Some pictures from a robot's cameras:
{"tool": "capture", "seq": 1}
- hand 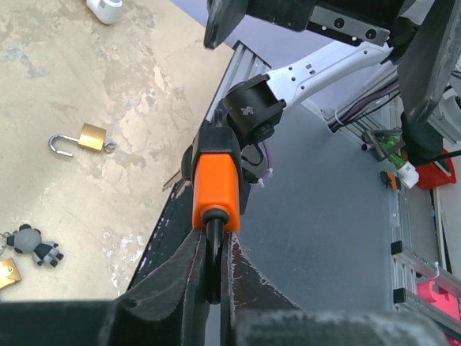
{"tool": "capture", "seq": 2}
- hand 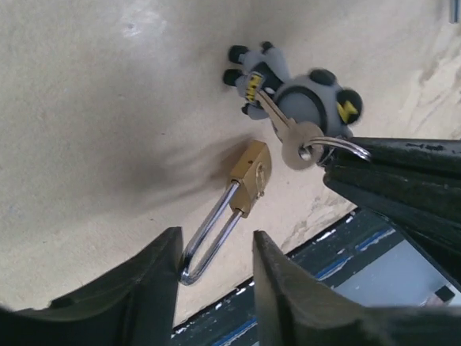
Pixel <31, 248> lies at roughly 0.145 metres from the camera.
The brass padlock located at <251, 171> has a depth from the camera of 0.154 metres.
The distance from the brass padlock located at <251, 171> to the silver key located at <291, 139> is 0.050 metres.
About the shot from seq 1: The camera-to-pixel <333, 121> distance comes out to 0.834 metres.
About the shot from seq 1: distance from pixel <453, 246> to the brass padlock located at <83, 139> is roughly 2.850 metres
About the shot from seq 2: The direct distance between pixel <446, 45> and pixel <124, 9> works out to 0.190 metres.
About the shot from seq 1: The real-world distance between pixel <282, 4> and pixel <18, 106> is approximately 0.395 metres.
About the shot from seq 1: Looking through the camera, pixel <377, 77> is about 0.748 metres away.
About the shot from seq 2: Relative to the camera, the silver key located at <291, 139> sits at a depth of 0.106 metres.
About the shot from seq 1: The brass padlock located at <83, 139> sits 0.466 metres from the camera.
